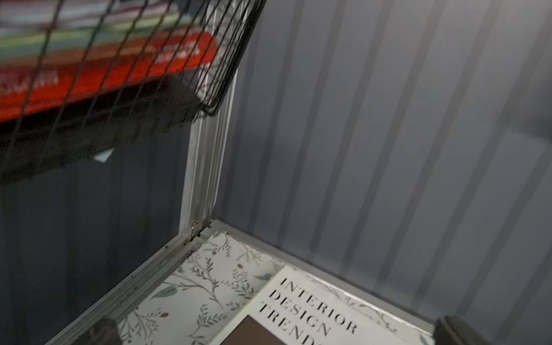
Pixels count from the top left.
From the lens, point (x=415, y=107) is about 41 centimeters away.
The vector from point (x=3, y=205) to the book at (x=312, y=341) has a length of 31 centimeters.
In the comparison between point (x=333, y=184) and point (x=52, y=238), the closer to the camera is point (x=52, y=238).
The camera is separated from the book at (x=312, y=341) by 35 centimeters.
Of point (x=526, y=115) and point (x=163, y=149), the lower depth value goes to point (x=526, y=115).
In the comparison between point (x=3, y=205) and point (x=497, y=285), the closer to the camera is point (x=3, y=205).
